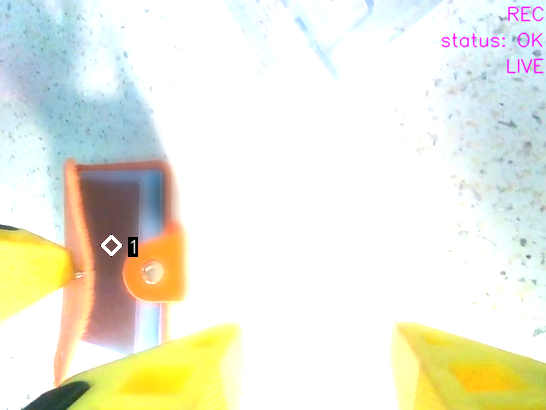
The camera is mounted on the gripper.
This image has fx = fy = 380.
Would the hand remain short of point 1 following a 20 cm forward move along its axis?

nope

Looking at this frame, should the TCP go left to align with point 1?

yep

